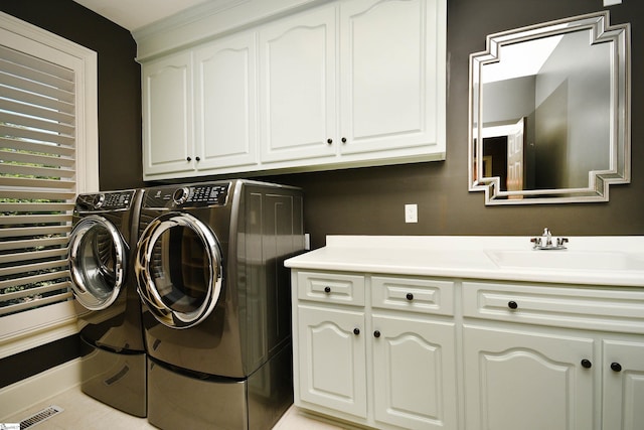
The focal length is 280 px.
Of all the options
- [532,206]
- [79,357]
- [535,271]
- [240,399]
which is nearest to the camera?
[535,271]

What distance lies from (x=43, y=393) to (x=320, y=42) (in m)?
2.70

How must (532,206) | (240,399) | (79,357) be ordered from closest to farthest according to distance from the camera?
(240,399) → (532,206) → (79,357)

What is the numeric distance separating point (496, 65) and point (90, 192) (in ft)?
8.88

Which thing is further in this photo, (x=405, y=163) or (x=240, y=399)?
(x=405, y=163)

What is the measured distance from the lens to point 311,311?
1409 millimetres

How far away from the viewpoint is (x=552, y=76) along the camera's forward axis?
58.1 inches

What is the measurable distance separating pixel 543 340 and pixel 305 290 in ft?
3.29

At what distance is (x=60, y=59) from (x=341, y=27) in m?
1.83

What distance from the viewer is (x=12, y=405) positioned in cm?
158

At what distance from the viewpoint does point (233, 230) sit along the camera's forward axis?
124cm

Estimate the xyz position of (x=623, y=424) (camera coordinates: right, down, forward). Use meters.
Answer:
(1.06, 0.74, 0.97)

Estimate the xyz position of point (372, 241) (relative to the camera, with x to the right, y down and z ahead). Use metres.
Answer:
(0.33, 0.17, 1.81)

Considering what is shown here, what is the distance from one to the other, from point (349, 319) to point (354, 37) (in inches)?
58.6

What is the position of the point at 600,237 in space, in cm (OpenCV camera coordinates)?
(142, 11, 140)

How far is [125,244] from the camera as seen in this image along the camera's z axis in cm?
151

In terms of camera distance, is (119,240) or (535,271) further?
(119,240)

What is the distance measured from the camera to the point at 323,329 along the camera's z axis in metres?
1.39

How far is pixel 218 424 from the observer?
1322mm

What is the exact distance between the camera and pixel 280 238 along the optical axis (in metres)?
1.60

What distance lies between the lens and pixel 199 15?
185 cm

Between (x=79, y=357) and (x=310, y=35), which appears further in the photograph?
(x=79, y=357)

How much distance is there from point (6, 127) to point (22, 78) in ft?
1.07
